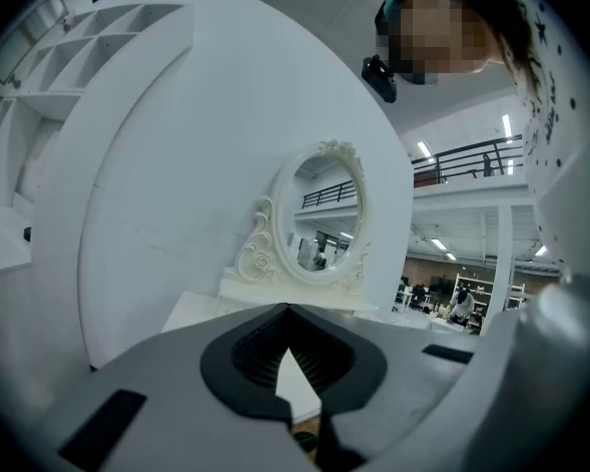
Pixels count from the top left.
- farther target (the spot at pixel column 423, row 291, the spot at pixel column 401, row 147): The spot at pixel column 423, row 291.
- the spot at pixel column 380, row 164 to the spot at pixel column 370, row 193 straight line: 30.1 centimetres.
- farther from lens, the spot at pixel column 370, row 193 or the spot at pixel column 222, row 104: The spot at pixel column 370, row 193.
- which nearer the spot at pixel column 260, row 251 or the spot at pixel column 380, row 164: The spot at pixel column 260, row 251.
- the spot at pixel column 401, row 147 to the spot at pixel column 222, row 104 dist: 137.8 centimetres.
- measured distance the spot at pixel column 260, row 251 to the spot at pixel column 423, row 291: 729.3 centimetres.
